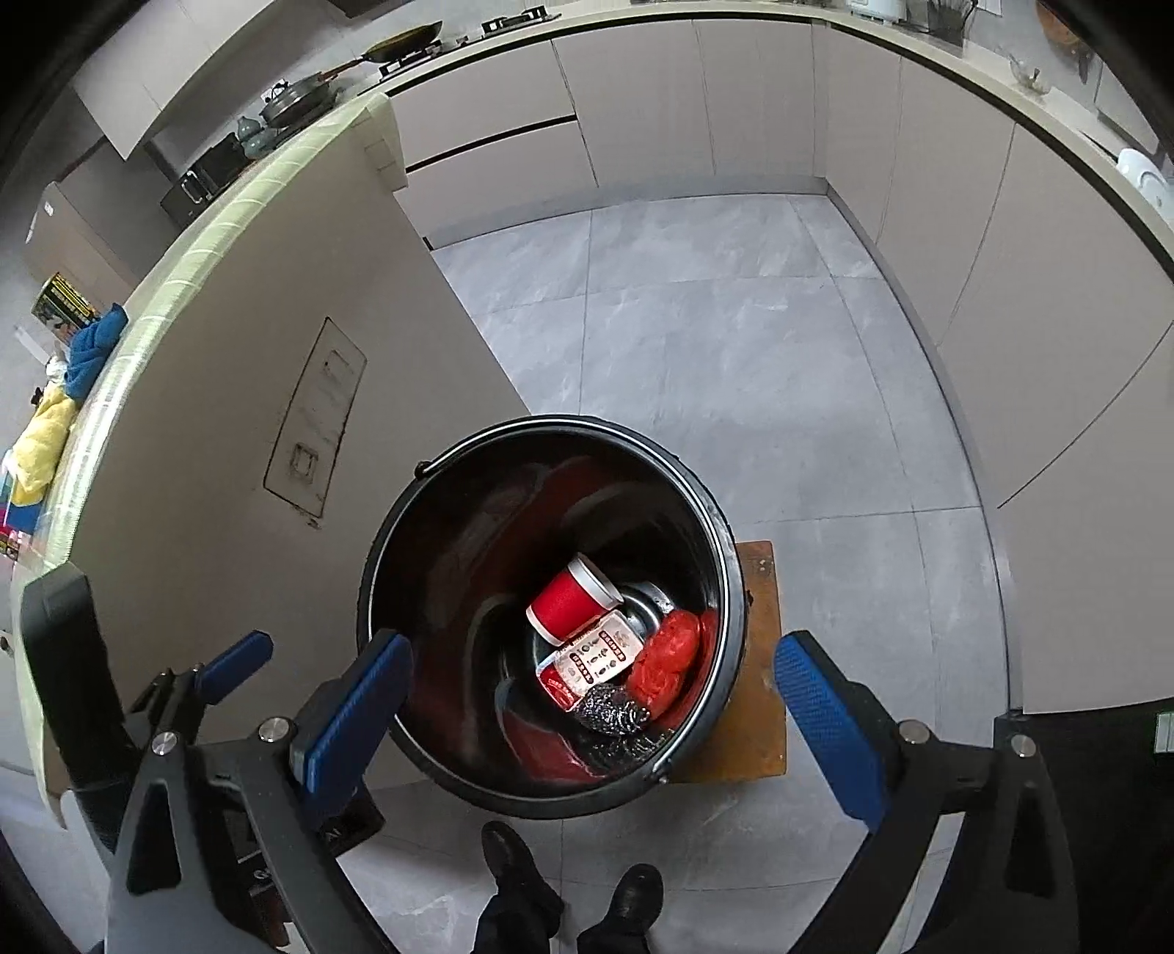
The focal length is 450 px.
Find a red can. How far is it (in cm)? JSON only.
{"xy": [566, 602], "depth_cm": 43.7}
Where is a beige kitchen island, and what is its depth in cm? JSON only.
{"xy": [221, 382], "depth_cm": 24.4}
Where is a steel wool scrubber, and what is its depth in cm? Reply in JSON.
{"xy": [613, 709], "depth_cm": 38.8}
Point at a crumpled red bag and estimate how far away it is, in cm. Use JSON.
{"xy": [665, 661], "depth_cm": 37.5}
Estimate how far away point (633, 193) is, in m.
1.401
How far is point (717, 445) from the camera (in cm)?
99.8
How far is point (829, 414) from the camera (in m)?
0.955
